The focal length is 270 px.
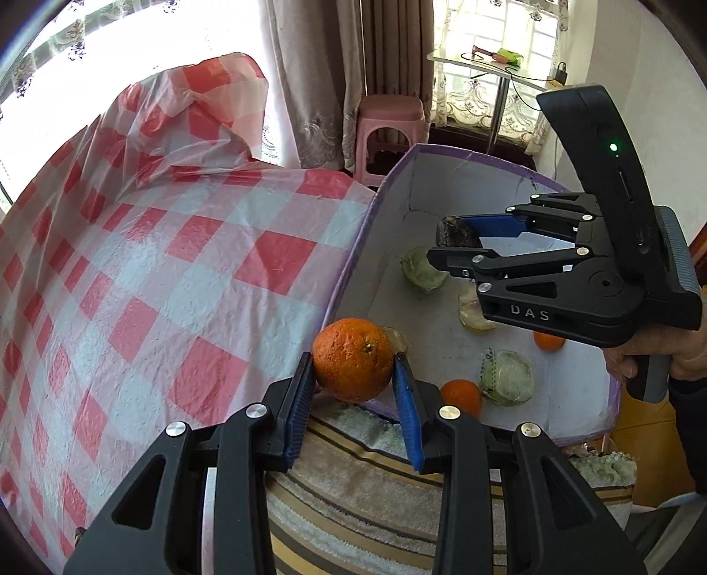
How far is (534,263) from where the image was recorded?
0.12 meters

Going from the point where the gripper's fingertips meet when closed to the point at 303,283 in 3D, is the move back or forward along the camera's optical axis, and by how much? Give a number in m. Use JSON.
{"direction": "forward", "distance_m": 0.074}

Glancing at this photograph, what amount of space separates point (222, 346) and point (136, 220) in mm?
269

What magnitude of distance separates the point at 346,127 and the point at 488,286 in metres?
1.09

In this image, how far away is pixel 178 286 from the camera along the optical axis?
0.21m

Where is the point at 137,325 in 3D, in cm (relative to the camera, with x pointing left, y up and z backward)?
(20.2, -3.0, -19.2)

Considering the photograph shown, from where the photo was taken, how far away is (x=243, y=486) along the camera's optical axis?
4.7 cm

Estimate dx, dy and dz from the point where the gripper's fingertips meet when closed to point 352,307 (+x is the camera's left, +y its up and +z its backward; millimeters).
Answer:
(2, 23, -108)

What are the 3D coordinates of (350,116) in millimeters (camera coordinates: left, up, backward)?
(17, 707, -927)

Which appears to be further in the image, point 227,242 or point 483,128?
point 483,128

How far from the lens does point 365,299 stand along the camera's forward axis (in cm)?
27.7

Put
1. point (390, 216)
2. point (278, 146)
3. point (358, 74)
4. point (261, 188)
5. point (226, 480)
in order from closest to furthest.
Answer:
1. point (226, 480)
2. point (261, 188)
3. point (390, 216)
4. point (358, 74)
5. point (278, 146)

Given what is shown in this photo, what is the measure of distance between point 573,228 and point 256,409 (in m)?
0.20

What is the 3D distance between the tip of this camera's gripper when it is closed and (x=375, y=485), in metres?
0.08

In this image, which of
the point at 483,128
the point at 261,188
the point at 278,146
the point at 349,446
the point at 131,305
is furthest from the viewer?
the point at 483,128

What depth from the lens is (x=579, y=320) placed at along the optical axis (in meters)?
0.08

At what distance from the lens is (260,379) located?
167 mm

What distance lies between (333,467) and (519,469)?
12.4 cm

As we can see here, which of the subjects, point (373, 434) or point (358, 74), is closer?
point (373, 434)

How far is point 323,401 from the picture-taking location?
19.6 centimetres

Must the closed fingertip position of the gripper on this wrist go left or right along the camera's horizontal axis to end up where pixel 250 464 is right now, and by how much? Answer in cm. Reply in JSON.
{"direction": "left", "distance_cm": 2.6}

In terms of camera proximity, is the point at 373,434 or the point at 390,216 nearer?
the point at 373,434

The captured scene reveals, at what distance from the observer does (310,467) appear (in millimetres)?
147

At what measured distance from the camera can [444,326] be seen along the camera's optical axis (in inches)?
11.68

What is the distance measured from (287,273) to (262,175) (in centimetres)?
15.3

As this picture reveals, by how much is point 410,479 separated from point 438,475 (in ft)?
0.06

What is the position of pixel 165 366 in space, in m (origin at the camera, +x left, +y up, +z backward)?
(0.150, -0.057, -0.172)
